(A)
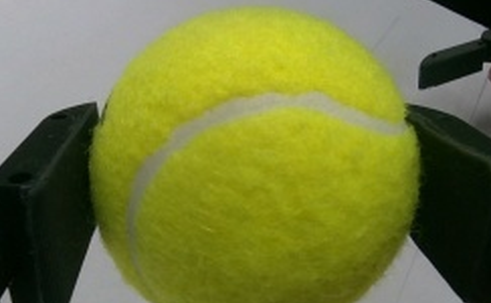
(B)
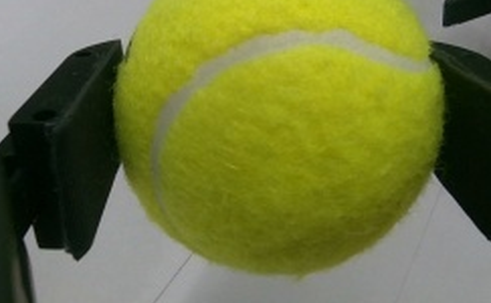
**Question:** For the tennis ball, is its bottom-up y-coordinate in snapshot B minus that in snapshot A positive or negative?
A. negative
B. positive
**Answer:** B

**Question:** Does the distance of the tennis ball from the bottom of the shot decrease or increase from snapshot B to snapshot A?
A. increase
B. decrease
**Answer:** B

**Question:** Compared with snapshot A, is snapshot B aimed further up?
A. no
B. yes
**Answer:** A

